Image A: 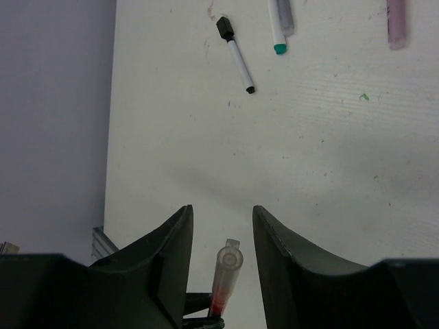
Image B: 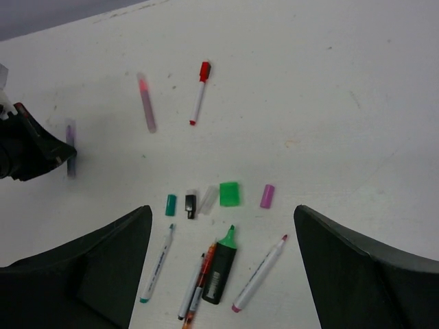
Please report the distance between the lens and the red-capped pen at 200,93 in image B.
Around 16.7 in.
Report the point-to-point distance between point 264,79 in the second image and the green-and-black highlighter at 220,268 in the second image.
Around 10.8 in.
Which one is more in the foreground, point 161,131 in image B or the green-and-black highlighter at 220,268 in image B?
The green-and-black highlighter at 220,268 in image B.
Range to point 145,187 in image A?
Around 19.7 in.
